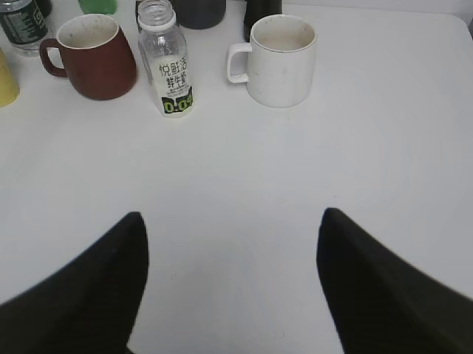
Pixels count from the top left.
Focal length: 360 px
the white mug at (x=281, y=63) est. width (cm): 11
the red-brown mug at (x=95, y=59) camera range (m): 0.44
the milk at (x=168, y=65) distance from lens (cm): 40
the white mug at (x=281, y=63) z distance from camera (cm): 43
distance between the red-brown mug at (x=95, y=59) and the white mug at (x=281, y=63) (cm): 22
